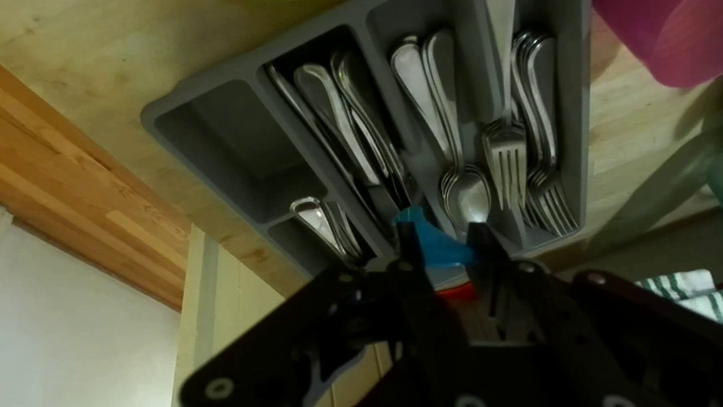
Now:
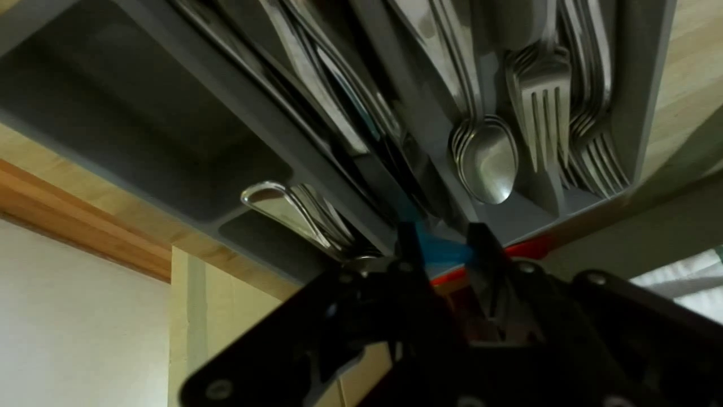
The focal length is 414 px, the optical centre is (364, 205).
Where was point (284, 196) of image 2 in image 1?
[319, 210]
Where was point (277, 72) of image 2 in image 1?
[325, 124]
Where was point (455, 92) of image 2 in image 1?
[444, 148]
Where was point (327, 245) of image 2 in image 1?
[343, 252]
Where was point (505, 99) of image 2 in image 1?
[481, 154]
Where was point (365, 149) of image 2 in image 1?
[377, 182]
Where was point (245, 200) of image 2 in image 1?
[293, 209]
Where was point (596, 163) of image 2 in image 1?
[551, 208]
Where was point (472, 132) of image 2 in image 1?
[456, 176]
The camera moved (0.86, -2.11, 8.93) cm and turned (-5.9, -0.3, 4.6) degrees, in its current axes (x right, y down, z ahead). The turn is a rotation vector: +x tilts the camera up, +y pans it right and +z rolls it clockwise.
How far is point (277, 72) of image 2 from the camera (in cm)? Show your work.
Match in image 1: (325, 124)
Lens distortion: small
Corrected for the turn = (325, 124) rotated by (5.9, 0.3, -4.6) degrees = (318, 82)
Shift in x = 318 - 277 = 41 px
Pixels from centre = 318 - 364 = -46 px
Depth = (focal length · move right - pixels from centre · move ahead) / shift = (414 · 0.86 - (-46) · 8.93) / 41 = (356.04 - (-410.78)) / 41 = 766.82 / 41 = 18.7 cm
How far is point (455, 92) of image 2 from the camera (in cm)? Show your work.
Match in image 1: (444, 148)
Lens distortion: small
Corrected for the turn = (444, 148) rotated by (5.9, 0.3, -4.6) degrees = (441, 97)
Shift in x = 441 - 455 = -14 px
Pixels from centre = 441 - 364 = 77 px
Depth = (focal length · move right - pixels from centre · move ahead) / shift = (414 · 0.86 - 77 · 8.93) / (-14) = (356.04 - 687.61) / (-14) = -331.57 / (-14) = 23.7 cm
